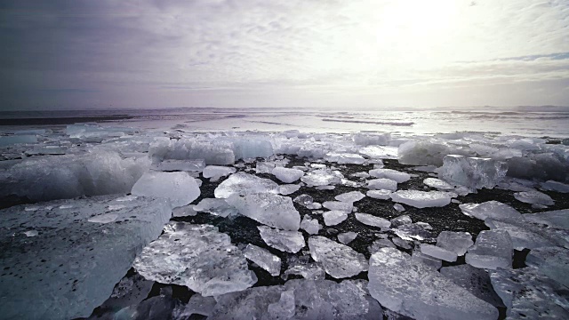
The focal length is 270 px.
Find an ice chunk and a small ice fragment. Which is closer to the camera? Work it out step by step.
Ice chunk: pixel (196, 260), depth ≈ 161.9 cm
Small ice fragment: pixel (282, 239), depth ≈ 191.7 cm
Compare the depths: 161.9 < 191.7
Closer: ice chunk
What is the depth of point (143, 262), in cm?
160.5
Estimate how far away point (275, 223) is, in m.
2.091
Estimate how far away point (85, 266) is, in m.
1.429
